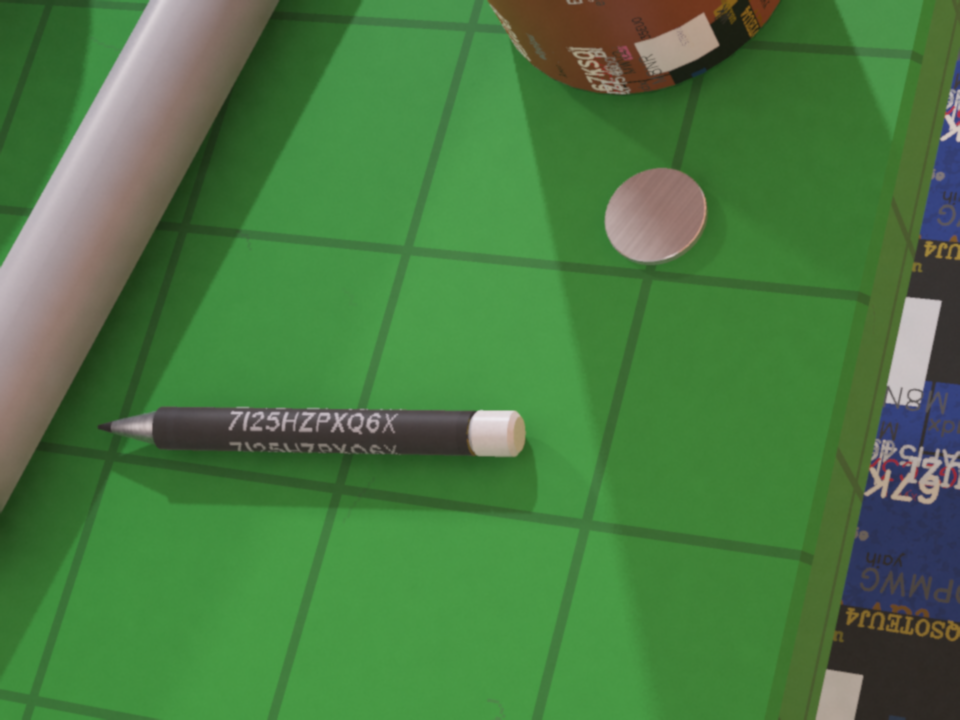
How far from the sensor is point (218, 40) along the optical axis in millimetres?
541

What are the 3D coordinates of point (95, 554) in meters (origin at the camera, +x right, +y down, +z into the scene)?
(-0.080, 0.040, 0.521)

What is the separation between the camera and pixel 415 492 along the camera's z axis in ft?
1.65

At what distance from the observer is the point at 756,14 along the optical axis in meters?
0.51

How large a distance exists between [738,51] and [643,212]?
39 mm

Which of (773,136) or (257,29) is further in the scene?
(257,29)

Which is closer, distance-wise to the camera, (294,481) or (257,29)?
(294,481)

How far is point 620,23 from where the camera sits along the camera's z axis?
0.49 meters

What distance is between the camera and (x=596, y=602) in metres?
0.48

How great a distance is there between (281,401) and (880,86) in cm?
13.8

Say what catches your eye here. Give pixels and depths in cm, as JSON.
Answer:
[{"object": "coin", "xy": [656, 216], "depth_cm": 50.8}]

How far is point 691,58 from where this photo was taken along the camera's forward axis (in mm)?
509

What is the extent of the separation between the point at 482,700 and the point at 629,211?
0.10m

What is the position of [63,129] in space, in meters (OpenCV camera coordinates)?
(-0.094, -0.052, 0.570)

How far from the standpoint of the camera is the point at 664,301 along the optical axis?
50.2 cm

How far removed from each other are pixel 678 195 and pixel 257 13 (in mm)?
105

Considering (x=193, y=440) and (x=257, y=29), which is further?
(x=257, y=29)

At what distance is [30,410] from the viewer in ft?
1.71
